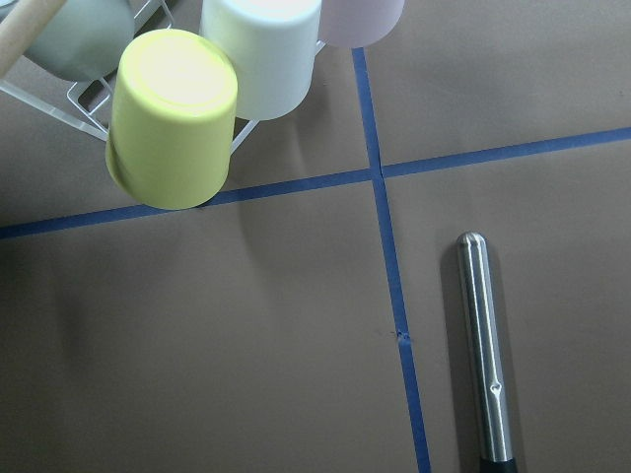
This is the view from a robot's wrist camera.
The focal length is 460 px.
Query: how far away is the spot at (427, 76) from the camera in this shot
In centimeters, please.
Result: ~37.2 centimeters
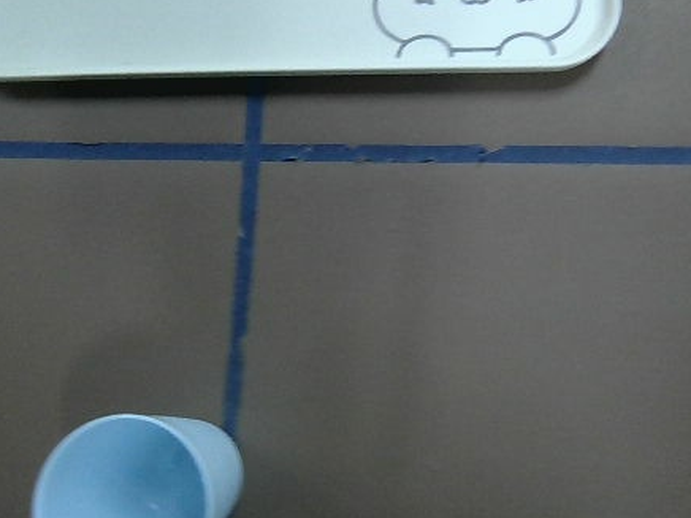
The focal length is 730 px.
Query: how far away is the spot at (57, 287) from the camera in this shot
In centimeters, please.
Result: ~41.2 centimeters
